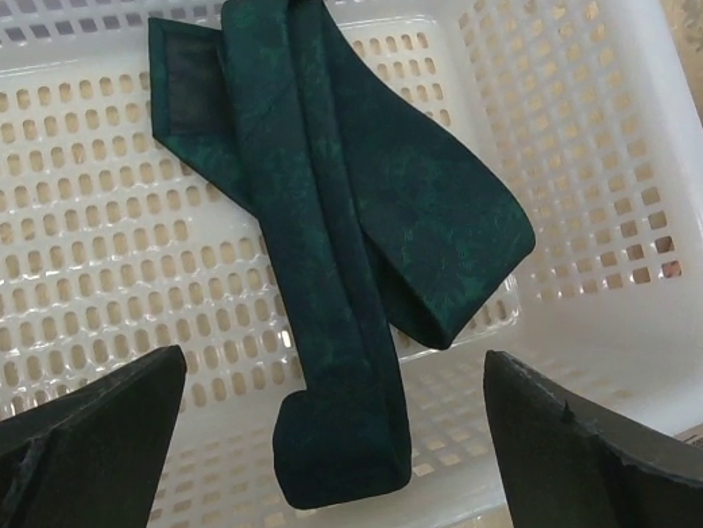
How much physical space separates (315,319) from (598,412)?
0.161m

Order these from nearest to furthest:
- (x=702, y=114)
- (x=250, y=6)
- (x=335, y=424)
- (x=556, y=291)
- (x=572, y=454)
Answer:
(x=572, y=454) < (x=335, y=424) < (x=250, y=6) < (x=556, y=291) < (x=702, y=114)

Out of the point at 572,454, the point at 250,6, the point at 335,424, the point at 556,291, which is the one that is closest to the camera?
the point at 572,454

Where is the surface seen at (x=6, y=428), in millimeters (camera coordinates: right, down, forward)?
(-57, 27, 87)

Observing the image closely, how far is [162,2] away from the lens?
0.243 meters

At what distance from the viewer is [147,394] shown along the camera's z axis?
12.1 centimetres

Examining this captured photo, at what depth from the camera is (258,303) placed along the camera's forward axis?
0.844ft

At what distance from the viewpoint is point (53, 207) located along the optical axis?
246 millimetres

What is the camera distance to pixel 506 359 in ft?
0.420

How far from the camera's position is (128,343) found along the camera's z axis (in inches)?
9.59

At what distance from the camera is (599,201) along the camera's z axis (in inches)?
9.08

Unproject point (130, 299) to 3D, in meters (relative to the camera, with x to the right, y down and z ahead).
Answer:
(-0.103, 0.016, 0.247)

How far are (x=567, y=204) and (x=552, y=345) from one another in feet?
0.230

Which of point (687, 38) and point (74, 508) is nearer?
point (74, 508)

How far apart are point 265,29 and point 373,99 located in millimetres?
59

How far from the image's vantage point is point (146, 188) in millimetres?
255

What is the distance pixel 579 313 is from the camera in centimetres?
25.0

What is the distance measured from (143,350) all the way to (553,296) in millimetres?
201

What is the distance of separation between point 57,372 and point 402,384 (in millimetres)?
159

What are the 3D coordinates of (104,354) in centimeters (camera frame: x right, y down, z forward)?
(-11.3, 4.1, 24.1)

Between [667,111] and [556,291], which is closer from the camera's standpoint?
[667,111]

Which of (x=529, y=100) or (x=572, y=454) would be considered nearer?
(x=572, y=454)
